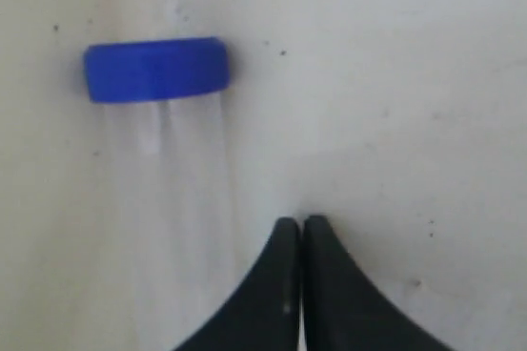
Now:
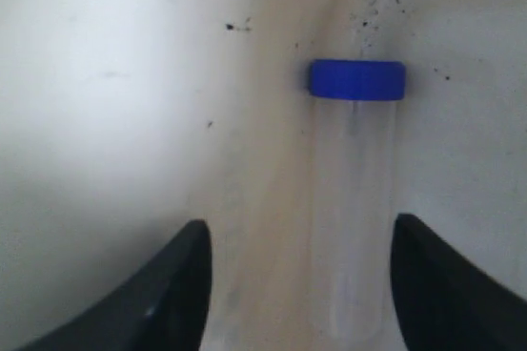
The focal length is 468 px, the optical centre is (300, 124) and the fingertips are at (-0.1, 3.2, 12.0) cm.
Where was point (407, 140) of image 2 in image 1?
[244, 141]
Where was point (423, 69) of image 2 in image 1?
[251, 43]
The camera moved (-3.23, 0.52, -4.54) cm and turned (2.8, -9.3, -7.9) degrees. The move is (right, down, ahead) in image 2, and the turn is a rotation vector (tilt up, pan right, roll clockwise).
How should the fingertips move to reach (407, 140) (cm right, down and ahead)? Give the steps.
Same point in image 1: (244, 141)
Lens distortion: small
Corrected for the turn = (244, 141) rotated by (-2.8, 9.3, 7.9) degrees = (317, 161)
Disparity in x = 317 − 407 = -90 px
Pixels from centre = 317 − 300 = 17 px
Depth = (focal length × move right − pixels from centre × move ahead) / disparity = (468 × (-3.23) − 17 × (-4.54)) / (-90) = (-1511.64 − (-77.18)) / (-90) = -1434.46 / (-90) = 15.9 cm
Right of the camera = (x − centre x) × depth / focal length = (407 − 300) × 15.9 / 468 = 3.6 cm
Down from the camera = (y − centre y) × depth / focal length = (140 − 124) × 15.9 / 468 = 0.5 cm
Offset = (right, down, depth) − fingertips = (3.6, 0.5, 15.9) − (-0.1, 3.2, 12.0) = (3.7, -2.7, 3.9) cm
If I closed now, would that point be between the fingertips? no
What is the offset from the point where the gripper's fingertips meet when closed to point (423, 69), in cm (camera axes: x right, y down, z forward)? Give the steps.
Same point in image 1: (251, 43)
Lens distortion: small
Corrected for the turn = (251, 43) rotated by (-2.8, 9.3, 7.9) degrees = (337, 66)
Disparity in x = 337 − 423 = -86 px
Pixels from centre = 337 − 300 = 37 px
Depth = (focal length × move right − pixels from centre × move ahead) / disparity = (468 × (-3.23) − 37 × (-4.54)) / (-86) = (-1511.64 − (-167.98)) / (-86) = -1343.66 / (-86) = 15.6 cm
Right of the camera = (x − centre x) × depth / focal length = (423 − 300) × 15.6 / 468 = 4.1 cm
Down from the camera = (y − centre y) × depth / focal length = (69 − 124) × 15.6 / 468 = -1.8 cm
Offset = (right, down, depth) − fingertips = (4.1, -1.8, 15.6) − (-0.1, 3.2, 12.0) = (4.2, -5.0, 3.6) cm
If I closed now, would that point be between the fingertips? no
